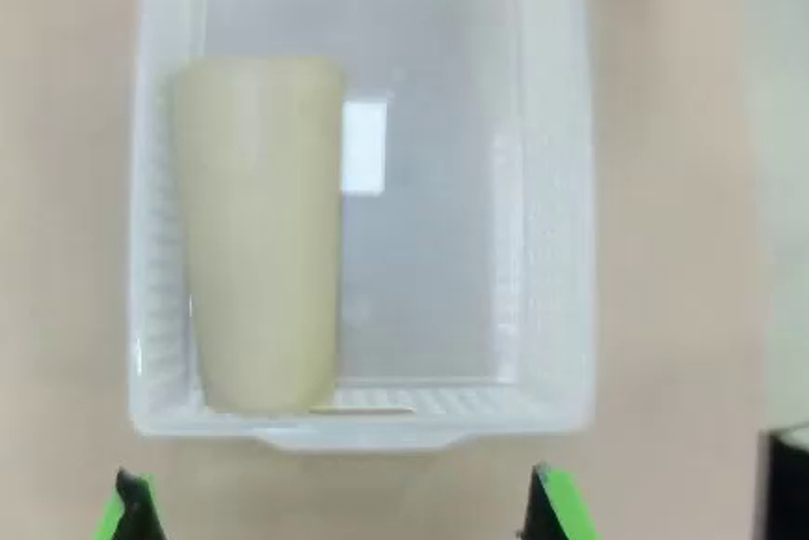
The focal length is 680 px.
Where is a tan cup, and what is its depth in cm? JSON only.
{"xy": [255, 120], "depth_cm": 27.6}
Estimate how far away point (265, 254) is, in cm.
29.4
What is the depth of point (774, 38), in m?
1.355
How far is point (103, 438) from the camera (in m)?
0.359
